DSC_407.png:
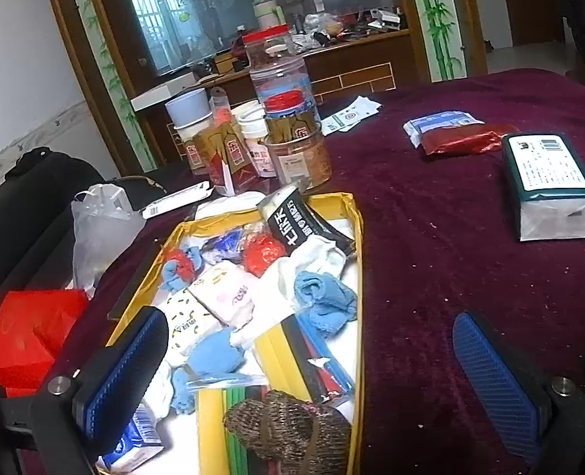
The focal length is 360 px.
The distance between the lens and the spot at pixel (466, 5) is 102.1 cm.
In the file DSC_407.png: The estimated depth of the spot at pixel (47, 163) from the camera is 117.9 cm.
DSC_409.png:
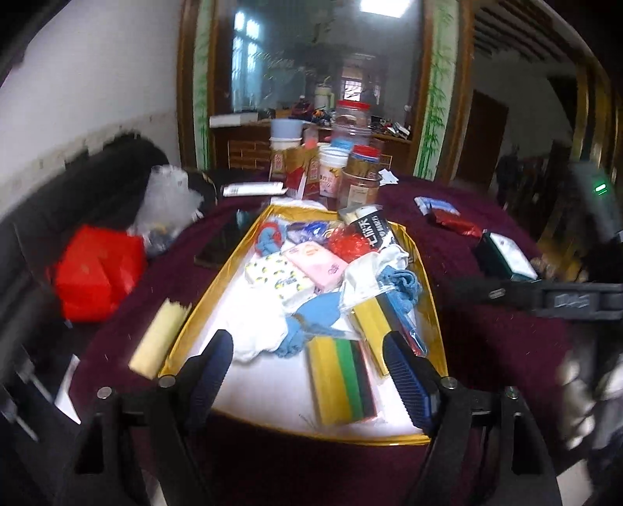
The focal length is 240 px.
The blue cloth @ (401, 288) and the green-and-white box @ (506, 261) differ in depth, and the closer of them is the blue cloth.
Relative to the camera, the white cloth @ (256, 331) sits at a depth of 19.6 cm.
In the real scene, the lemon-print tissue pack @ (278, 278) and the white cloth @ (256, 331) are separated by 7.9 cm, point to point.
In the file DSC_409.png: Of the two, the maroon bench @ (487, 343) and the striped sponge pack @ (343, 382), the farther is the maroon bench.
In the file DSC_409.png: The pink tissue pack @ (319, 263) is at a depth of 29.1 cm.
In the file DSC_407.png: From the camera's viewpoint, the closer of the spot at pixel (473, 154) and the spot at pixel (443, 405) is the spot at pixel (443, 405).
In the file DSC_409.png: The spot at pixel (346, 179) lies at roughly 42.8 cm from the camera.
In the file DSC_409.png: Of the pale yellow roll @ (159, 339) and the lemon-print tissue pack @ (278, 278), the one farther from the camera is the lemon-print tissue pack.
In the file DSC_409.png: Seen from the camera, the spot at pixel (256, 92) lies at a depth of 120.0 cm.
